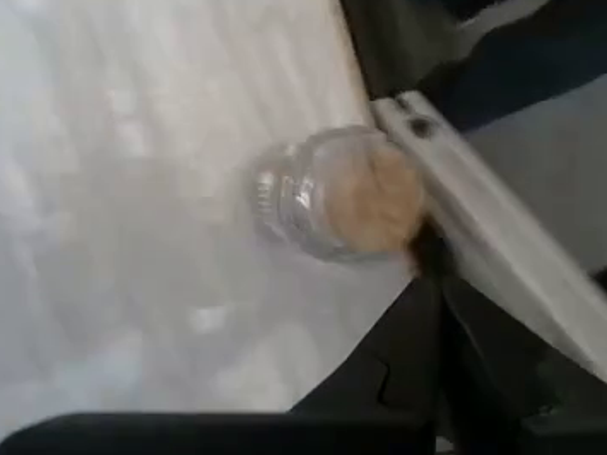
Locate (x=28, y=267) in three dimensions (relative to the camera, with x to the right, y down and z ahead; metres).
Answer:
(-0.085, 0.012, 0.189)

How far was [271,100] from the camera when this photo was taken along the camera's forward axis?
21.1cm

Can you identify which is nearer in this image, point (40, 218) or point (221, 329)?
point (40, 218)

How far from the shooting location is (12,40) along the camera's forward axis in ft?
0.601

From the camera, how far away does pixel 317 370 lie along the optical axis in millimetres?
224

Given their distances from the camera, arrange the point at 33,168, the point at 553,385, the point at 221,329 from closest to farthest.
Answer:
the point at 553,385 → the point at 33,168 → the point at 221,329

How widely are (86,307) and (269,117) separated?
9.0 centimetres

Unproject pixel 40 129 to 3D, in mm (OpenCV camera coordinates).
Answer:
(-81, -31, 187)

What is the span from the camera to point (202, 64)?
0.202m

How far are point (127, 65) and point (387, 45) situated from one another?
98mm

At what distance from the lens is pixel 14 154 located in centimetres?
18.6

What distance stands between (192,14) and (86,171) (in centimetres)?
6.5

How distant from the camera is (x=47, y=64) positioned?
18.7 centimetres

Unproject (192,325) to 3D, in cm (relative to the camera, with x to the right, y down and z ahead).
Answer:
(-3.8, 3.5, 20.7)

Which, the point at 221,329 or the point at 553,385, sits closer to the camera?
the point at 553,385

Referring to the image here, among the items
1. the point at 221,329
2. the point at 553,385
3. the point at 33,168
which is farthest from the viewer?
the point at 221,329

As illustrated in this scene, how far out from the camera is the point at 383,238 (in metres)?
0.156

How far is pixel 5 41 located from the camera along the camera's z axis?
183 mm

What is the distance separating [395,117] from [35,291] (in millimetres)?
135

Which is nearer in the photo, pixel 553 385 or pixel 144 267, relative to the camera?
pixel 553 385

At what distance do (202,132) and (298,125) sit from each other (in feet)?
0.117

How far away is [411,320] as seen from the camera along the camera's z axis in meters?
0.082

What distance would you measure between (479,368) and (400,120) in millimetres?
146
